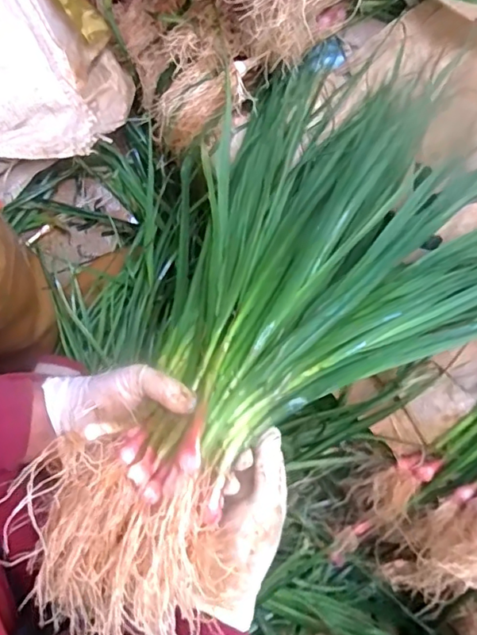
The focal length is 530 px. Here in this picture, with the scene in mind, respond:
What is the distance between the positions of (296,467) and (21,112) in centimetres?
58.0

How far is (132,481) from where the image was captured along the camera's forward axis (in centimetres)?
35.3

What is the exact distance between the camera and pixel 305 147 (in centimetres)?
58.7

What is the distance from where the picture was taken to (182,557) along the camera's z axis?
34.4 centimetres

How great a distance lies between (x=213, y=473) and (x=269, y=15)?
1.355 ft

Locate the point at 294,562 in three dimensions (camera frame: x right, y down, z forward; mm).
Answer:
(59, 281, 696)

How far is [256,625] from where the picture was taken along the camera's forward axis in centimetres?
71.7

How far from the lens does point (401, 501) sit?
640mm

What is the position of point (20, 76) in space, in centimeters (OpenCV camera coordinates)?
(-30.2, -33.5, 66.4)

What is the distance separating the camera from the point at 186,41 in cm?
56.2

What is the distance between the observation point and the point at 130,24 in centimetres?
65.9

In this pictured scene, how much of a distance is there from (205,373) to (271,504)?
103 mm

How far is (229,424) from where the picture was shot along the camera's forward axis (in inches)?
15.77

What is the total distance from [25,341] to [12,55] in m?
0.413

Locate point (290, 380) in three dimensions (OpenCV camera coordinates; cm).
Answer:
(3.5, 4.3, 41.8)

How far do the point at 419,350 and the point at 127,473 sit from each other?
26.2 centimetres

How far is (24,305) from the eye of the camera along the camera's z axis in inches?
19.03

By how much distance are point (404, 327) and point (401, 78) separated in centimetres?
32.1
